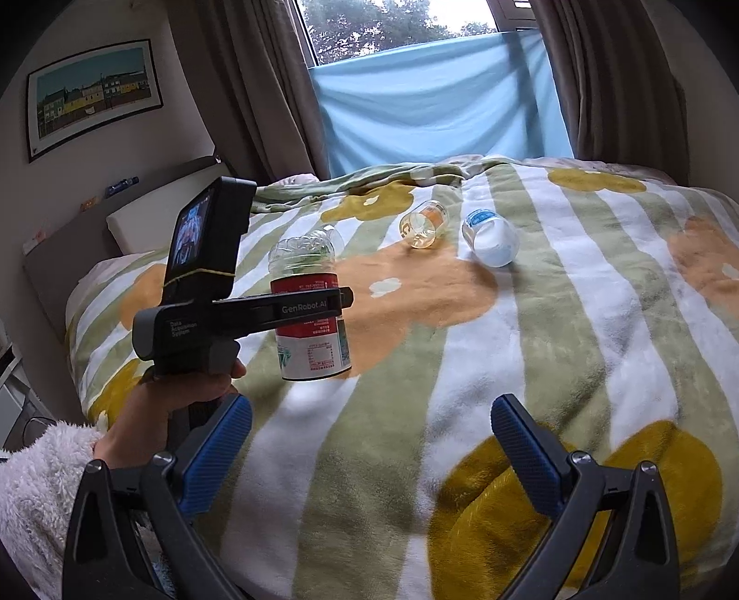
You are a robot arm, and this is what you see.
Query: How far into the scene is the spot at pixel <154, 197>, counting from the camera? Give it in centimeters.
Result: 82.5 cm.
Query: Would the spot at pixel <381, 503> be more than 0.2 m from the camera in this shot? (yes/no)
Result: No.
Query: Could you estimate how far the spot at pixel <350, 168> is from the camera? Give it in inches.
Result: 47.9 in.
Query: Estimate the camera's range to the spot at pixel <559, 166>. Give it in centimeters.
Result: 64.0 cm.
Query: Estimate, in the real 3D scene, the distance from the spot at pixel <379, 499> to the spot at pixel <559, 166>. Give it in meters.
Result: 0.911 m.
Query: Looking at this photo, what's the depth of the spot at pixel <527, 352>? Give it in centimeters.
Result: 19.8 cm.
